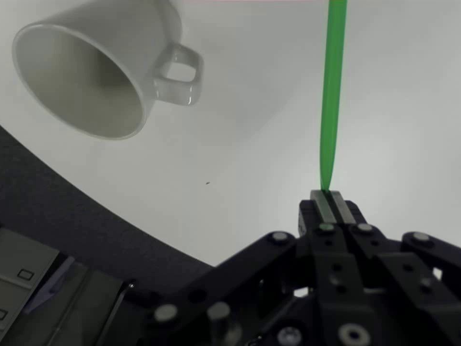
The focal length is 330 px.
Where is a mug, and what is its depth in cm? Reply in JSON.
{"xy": [125, 40], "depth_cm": 20.9}
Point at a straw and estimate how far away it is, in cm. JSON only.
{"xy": [333, 91], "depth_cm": 16.0}
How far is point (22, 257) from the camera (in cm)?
259.7
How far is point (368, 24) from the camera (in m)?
0.253
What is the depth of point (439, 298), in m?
0.083
